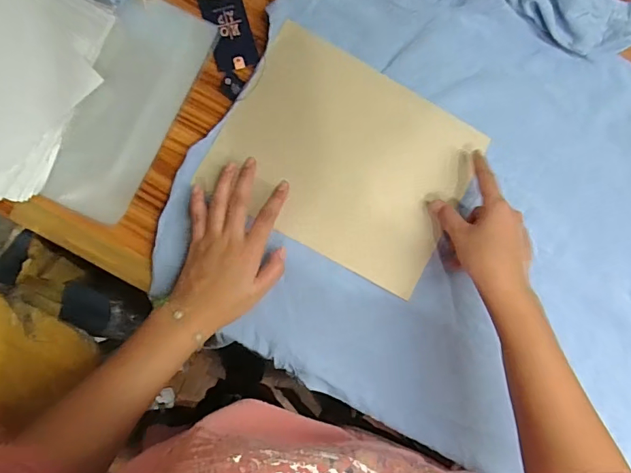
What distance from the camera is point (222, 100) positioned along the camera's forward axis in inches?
19.10

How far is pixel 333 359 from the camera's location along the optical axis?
468mm

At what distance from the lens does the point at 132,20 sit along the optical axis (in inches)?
19.11

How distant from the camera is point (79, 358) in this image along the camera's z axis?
1.475 ft

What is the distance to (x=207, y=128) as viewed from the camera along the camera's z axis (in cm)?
47.8

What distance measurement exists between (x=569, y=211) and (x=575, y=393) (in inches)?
9.06

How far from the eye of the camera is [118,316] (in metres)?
0.645

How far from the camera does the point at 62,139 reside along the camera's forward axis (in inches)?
18.27

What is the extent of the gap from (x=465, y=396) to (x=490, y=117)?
31.3 cm

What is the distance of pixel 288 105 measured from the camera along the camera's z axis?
48.4 centimetres

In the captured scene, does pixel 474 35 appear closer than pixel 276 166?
No

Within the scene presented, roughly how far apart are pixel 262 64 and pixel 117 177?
18.8 cm

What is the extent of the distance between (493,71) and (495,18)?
0.187 feet

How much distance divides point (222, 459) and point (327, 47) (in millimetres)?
404

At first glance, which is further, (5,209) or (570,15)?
(570,15)

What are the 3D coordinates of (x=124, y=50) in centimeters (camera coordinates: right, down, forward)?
(-19.5, -19.0, 48.5)

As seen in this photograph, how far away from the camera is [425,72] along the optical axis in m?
0.531

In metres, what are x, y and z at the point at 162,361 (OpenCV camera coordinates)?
(-0.128, 0.104, 0.385)

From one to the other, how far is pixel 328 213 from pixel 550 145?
266 millimetres

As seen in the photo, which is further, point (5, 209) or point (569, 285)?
point (569, 285)

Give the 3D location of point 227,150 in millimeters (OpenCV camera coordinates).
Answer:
(-89, -87, 476)
